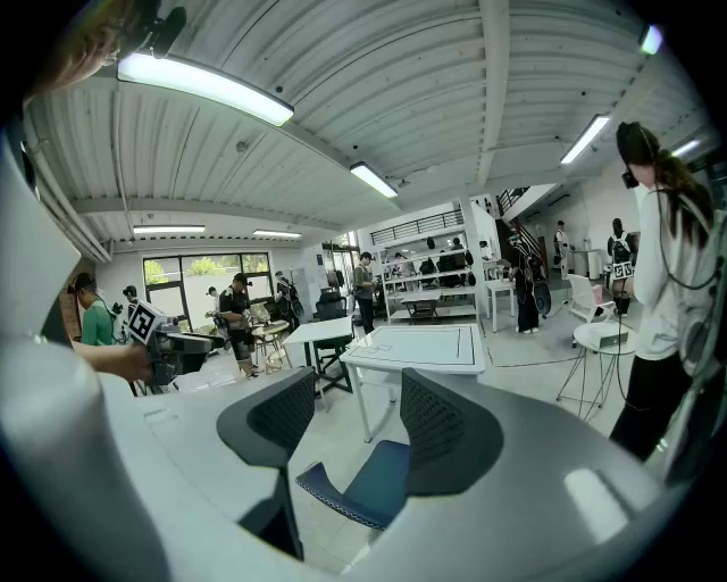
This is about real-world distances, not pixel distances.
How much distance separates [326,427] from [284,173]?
304.2cm

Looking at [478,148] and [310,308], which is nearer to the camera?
[478,148]

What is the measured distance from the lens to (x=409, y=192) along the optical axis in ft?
10.946

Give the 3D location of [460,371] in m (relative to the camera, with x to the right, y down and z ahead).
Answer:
(0.430, 0.360, 0.650)

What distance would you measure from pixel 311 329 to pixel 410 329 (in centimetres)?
118.8

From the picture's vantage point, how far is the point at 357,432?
1.192 metres

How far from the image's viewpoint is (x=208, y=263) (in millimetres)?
3781

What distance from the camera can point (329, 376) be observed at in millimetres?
2115

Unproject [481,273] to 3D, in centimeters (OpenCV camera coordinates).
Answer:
(241.0, -30.7, 307.9)

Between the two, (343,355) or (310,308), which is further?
(310,308)

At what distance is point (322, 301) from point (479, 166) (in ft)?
11.875

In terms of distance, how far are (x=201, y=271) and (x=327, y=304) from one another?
12.875 feet

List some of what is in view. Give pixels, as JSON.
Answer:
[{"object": "chair", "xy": [369, 483]}]

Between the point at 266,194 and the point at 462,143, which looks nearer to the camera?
the point at 462,143

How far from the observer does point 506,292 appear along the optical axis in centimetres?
385.8

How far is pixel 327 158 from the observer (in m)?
1.695

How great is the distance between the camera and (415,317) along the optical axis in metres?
3.148

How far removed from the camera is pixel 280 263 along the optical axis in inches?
213.41
